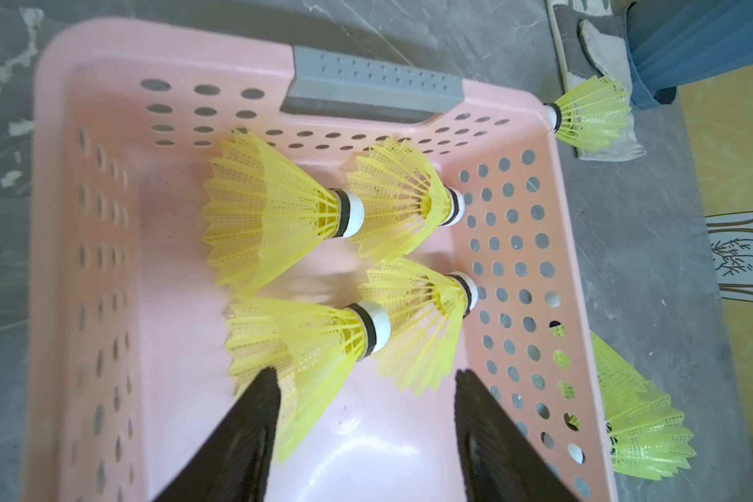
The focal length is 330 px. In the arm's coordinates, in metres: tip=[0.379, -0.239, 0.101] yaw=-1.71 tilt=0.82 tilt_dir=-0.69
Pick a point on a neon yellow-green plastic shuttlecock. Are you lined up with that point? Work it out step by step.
Neon yellow-green plastic shuttlecock: pixel (652, 450)
Spot straight below the gripper: (306, 353)
Error right in the picture ≈ 0.264 m
Error up in the picture ≈ -0.089 m
Picture right, in the arm's axes = (cos(yaw), sin(yaw)) = (cos(-1.71), sin(-1.71)) = (-0.139, -0.990)
Picture up, in the arm's axes = (-sin(yaw), cos(yaw)) = (0.990, -0.139)
Move = error right × picture right + error up × picture up = 0.264 × (-0.139, -0.990) + (-0.089) × (0.990, -0.139) = (-0.125, -0.249) m
Target = tip + move = (0.379, -0.239) + (-0.125, -0.249) = (0.254, -0.488) m
Length of the move = √((-0.125)² + (-0.249)²) = 0.279 m
Lined up (within 0.02 m)? 0.279 ≥ 0.02, so no
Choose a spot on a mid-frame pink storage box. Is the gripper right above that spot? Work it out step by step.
Mid-frame pink storage box: pixel (143, 92)
Spot straight below the gripper: (306, 353)
Error right in the picture ≈ -0.065 m
Error up in the picture ≈ 0.084 m
Picture right, in the arm's axes = (cos(yaw), sin(yaw)) = (cos(-1.71), sin(-1.71)) = (-0.139, -0.990)
Picture up, in the arm's axes = (-sin(yaw), cos(yaw)) = (0.990, -0.139)
Move = error right × picture right + error up × picture up = -0.065 × (-0.139, -0.990) + 0.084 × (0.990, -0.139) = (0.092, 0.053) m
Target = tip + move = (0.379, -0.239) + (0.092, 0.053) = (0.471, -0.186) m
Length of the move = √(0.092² + 0.053²) = 0.106 m
Lined up (within 0.02 m)? 0.106 ≥ 0.02, so no
